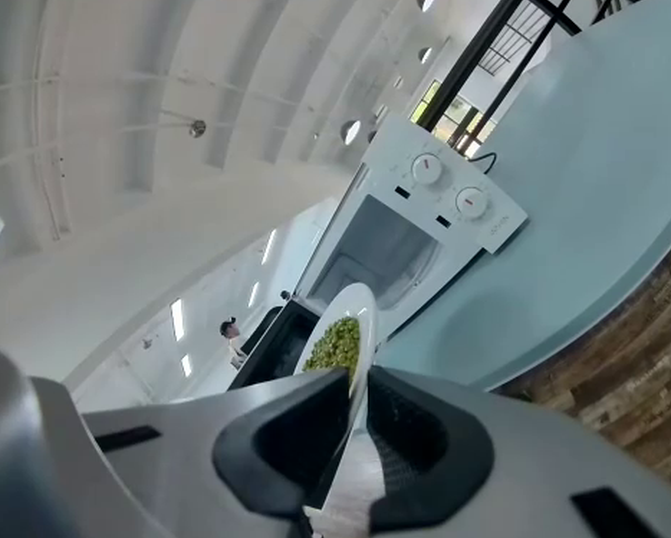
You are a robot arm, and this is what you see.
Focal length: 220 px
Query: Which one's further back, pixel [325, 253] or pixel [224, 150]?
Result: pixel [224, 150]
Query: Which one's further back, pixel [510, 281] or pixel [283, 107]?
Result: pixel [283, 107]
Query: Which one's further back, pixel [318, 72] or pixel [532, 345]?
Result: pixel [318, 72]
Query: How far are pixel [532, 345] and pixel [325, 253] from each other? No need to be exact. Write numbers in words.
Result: three hundred forty-eight millimetres
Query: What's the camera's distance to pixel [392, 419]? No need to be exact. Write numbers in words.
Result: eighty-two millimetres
